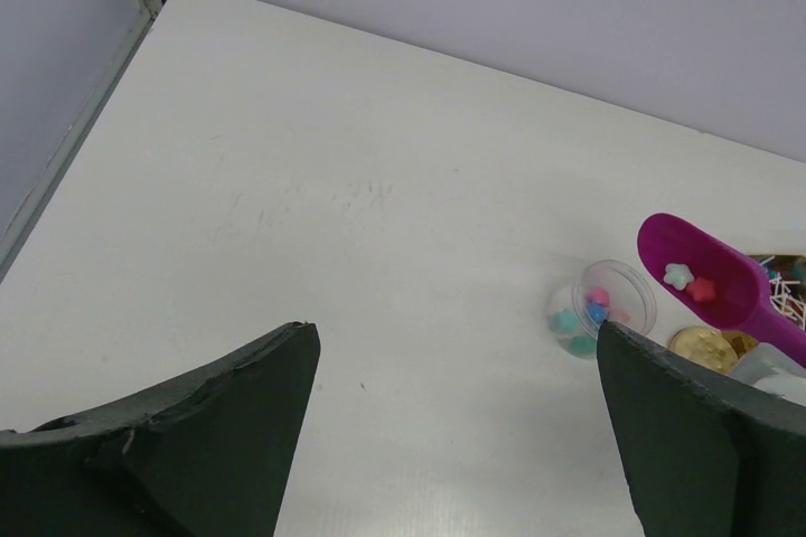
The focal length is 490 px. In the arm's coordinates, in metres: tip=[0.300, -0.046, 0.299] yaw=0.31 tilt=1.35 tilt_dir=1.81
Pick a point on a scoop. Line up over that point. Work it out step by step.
Scoop: pixel (672, 241)
Going straight down, the gripper lands at: (362, 446)
Error right in the image ≈ 0.233 m
Error up in the image ≈ 0.160 m
Image right, in the arm's axes = (cos(yaw), sin(yaw)) = (cos(0.31), sin(0.31)) = (0.952, 0.305)
Image up, in the arm's axes = (-sin(yaw), cos(yaw)) = (-0.305, 0.952)
Move = error right * image right + error up * image up = 0.233 * (0.952, 0.305) + 0.160 * (-0.305, 0.952) = (0.173, 0.223) m
Goal = tip + move = (0.300, -0.046) + (0.173, 0.223) = (0.473, 0.177) m
Length of the move = sqrt(0.173^2 + 0.223^2) = 0.282 m
Already lined up (within 0.02 m)? 0.282 >= 0.02, so no
